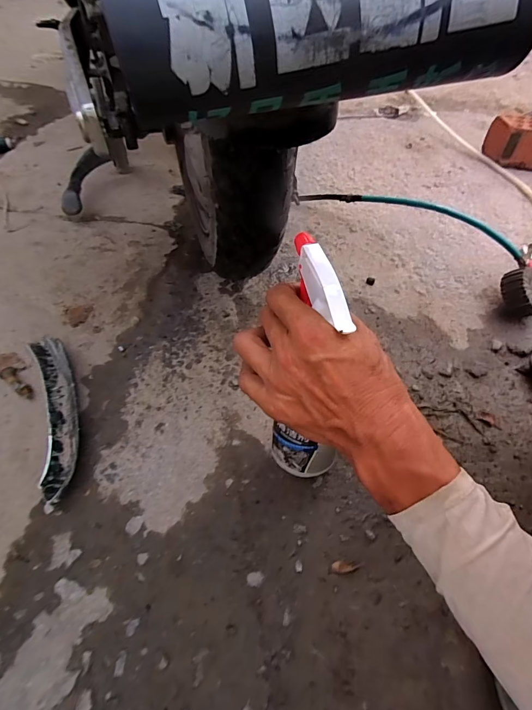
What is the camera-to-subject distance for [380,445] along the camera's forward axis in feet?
0.758

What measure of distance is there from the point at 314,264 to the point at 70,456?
31.9cm

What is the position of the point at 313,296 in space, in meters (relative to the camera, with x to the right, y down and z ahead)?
(0.035, -0.043, 0.263)

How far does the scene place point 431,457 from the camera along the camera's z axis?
21.5cm

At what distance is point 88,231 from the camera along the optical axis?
63.0cm

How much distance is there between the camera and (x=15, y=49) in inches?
47.77

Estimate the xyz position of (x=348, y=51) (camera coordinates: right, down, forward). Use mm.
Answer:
(39, -143, 166)

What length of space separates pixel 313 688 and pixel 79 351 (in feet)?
1.416

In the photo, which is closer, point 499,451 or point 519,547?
point 519,547

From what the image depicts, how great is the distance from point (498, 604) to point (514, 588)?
12mm

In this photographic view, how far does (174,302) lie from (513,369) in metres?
0.500

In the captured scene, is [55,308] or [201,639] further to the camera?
[55,308]

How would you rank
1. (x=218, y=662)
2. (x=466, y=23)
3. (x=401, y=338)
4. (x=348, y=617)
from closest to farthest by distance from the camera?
1. (x=466, y=23)
2. (x=218, y=662)
3. (x=348, y=617)
4. (x=401, y=338)

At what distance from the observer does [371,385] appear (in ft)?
0.782

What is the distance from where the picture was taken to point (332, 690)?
283 mm

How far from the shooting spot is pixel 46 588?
299 millimetres

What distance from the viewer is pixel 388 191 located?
0.791 metres

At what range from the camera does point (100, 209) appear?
693mm

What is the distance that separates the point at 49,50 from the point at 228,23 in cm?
151.7

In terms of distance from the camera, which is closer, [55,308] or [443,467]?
[443,467]

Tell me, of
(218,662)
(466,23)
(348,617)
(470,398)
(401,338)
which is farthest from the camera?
(401,338)

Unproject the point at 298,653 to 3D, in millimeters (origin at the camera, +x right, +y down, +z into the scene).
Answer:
(27, 251, 297)
